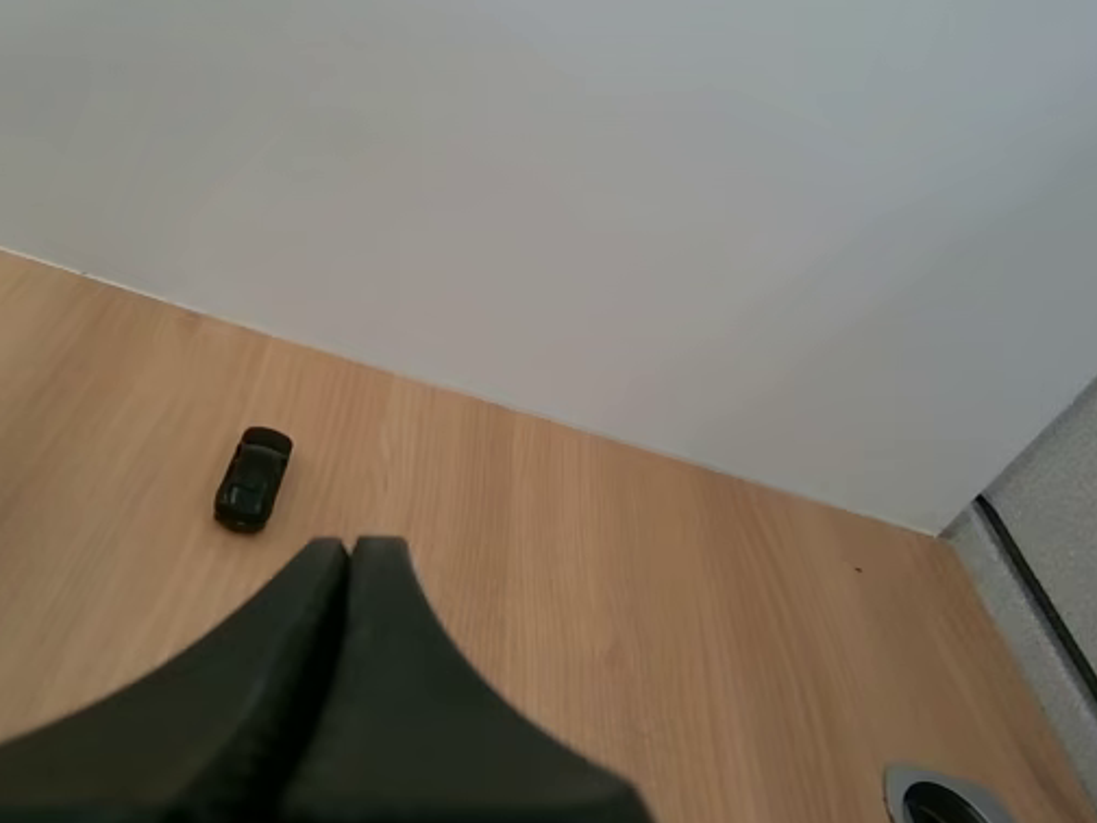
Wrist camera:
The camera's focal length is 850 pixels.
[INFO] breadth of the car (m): 0.027
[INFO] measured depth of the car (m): 0.417
